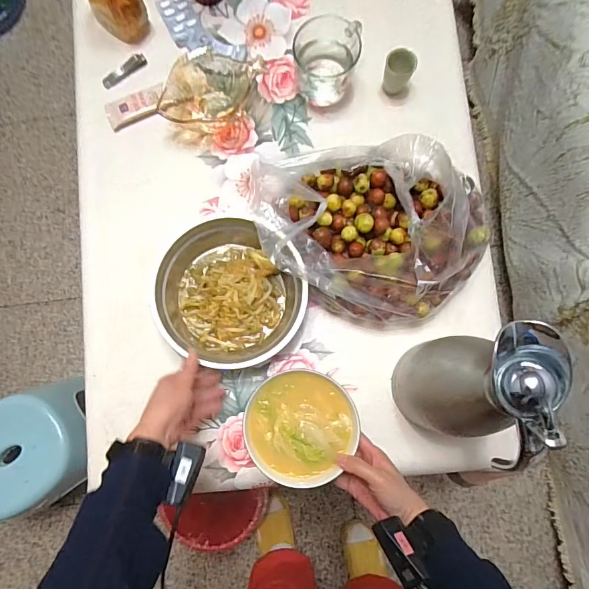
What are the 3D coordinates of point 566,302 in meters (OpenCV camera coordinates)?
(0.543, 0.025, 0.872)

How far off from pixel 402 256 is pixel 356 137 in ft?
0.705

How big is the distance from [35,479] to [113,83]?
0.802m

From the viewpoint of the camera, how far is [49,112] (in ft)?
3.785

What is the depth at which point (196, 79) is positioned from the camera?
25.38 inches

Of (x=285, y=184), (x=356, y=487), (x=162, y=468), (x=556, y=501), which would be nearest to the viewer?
(x=162, y=468)

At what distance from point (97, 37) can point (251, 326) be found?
1.715 feet

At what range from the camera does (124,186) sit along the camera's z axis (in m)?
0.637

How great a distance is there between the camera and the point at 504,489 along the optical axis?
103.8 centimetres

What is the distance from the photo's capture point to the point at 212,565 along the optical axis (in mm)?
980

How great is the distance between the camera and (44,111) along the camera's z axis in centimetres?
115.2

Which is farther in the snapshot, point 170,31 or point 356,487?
point 170,31

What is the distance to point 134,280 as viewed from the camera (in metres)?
0.602

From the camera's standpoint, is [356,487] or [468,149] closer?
[356,487]

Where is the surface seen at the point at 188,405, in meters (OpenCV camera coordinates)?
(-0.134, 0.141, 0.480)

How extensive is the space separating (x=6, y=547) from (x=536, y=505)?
1.411 metres

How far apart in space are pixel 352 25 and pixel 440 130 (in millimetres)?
198

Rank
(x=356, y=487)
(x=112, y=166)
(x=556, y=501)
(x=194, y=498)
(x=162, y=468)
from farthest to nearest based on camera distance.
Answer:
(x=556, y=501) > (x=194, y=498) > (x=112, y=166) > (x=356, y=487) > (x=162, y=468)

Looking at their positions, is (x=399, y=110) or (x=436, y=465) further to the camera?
(x=399, y=110)

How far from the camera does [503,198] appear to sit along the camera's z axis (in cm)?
107.7

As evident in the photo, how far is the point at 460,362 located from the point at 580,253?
561mm

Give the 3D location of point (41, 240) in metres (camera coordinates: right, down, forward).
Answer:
(-0.731, -0.148, 1.116)

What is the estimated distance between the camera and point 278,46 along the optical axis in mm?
687
